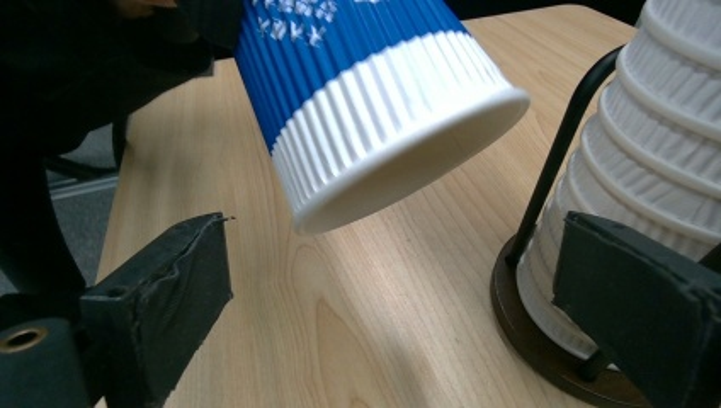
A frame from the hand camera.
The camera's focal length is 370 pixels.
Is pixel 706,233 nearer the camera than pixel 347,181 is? No
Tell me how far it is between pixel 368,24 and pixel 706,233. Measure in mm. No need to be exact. 110
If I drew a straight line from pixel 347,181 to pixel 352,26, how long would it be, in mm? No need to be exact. 35
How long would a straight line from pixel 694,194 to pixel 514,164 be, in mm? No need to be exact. 190
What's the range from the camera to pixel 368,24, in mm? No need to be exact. 82
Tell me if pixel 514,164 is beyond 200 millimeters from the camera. Yes
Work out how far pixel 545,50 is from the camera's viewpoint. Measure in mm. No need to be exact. 431
